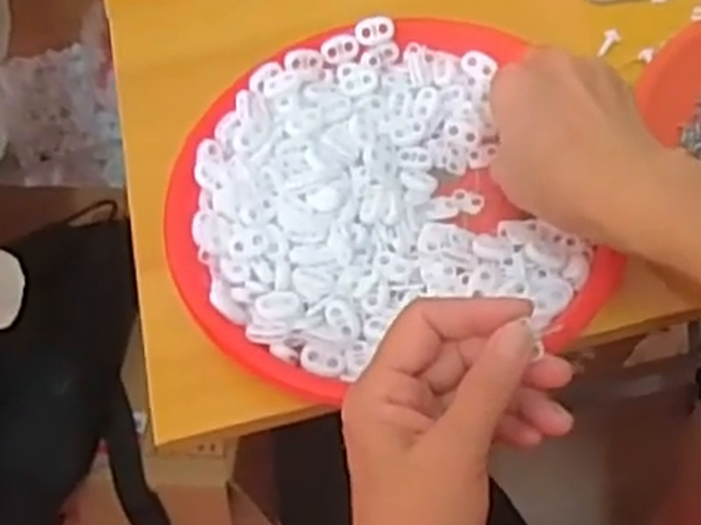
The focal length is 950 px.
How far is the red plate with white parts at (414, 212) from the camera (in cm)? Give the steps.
Edge pixels: (167, 264), (623, 264)
Actual span ≈ 24.3 cm
Apparent span = 623 - 167 = 456 px
Depth = focal length × actual span / apparent span = 950 × 24.3 / 456 = 50.6 cm
